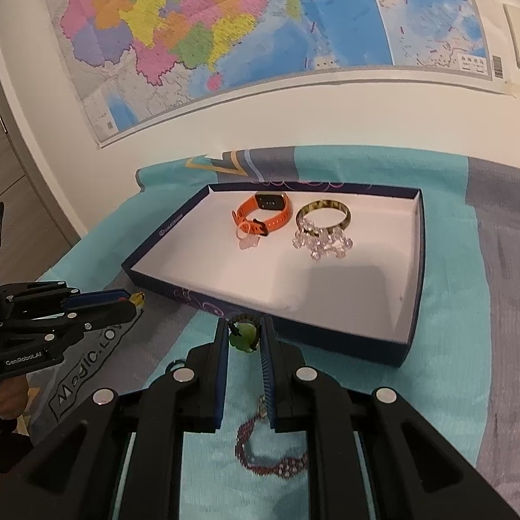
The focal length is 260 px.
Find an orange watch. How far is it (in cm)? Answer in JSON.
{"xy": [263, 200], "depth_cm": 32.2}
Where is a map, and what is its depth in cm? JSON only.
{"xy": [253, 36], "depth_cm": 26.8}
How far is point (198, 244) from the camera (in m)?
0.321
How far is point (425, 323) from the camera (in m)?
0.155
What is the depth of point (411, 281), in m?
0.183
